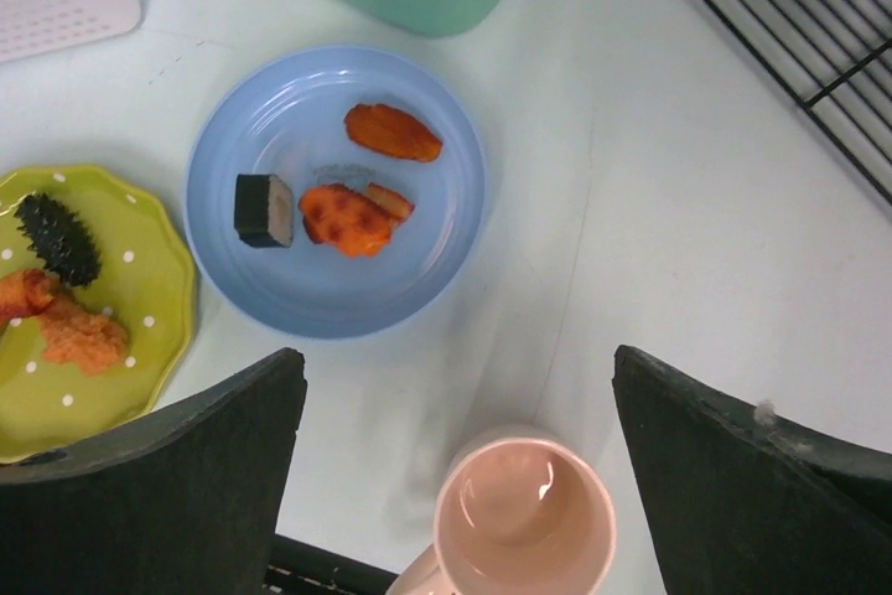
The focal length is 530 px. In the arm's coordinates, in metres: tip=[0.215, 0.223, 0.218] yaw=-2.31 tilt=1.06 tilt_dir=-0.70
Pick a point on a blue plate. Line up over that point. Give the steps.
Blue plate: pixel (319, 294)
Going straight down, the gripper lands at: (484, 379)
Gap right in the image ~ -0.110 m
Gap up in the image ~ 0.057 m
Image right, in the arm's axes = (cos(yaw), sin(yaw)) = (cos(-2.31), sin(-2.31)) = (-0.674, -0.739)
Image up, in the arm's axes = (-sin(yaw), cos(yaw)) = (0.739, -0.674)
Move = gap right * image right + gap up * image up = -0.110 * (-0.674, -0.739) + 0.057 * (0.739, -0.674) = (0.116, 0.043) m
New position = tip + move = (0.215, 0.223) + (0.116, 0.043) = (0.331, 0.266) m
Length of the move = sqrt(0.116**2 + 0.043**2) = 0.124 m
Lined up already (within 0.02 m)? 0.124 >= 0.02, so no
